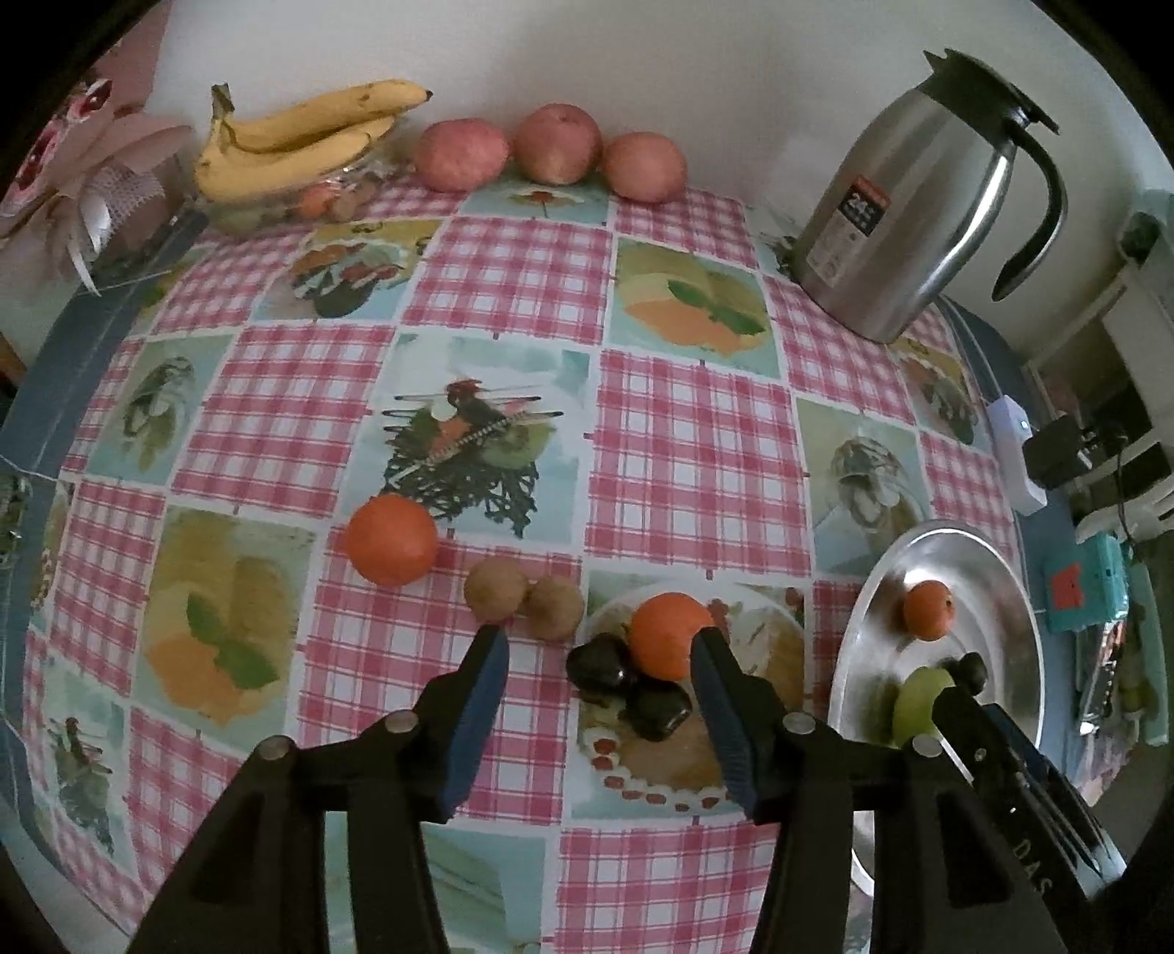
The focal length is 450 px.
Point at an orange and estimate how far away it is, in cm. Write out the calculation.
Pixel: (662, 630)
Edges: (646, 674), (685, 595)
Apparent size = sqrt((685 - 646)^2 + (674 - 595)^2) = 88 px
Real size: about 3.5 cm
Depth = focal length * real size / apparent size = 450 * 3.5 / 88 = 17.9 cm
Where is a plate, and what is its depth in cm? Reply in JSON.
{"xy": [923, 551], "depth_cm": 21.4}
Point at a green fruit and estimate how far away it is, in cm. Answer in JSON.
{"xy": [919, 693], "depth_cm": 17.7}
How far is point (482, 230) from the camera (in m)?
0.270
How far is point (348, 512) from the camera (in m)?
0.192
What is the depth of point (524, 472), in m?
0.213
